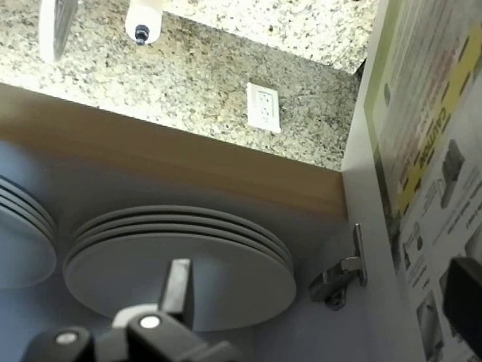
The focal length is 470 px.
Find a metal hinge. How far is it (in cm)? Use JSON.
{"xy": [327, 287], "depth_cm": 50.4}
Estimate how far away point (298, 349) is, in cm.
58.1
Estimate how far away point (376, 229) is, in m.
0.442
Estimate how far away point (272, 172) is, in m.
0.509
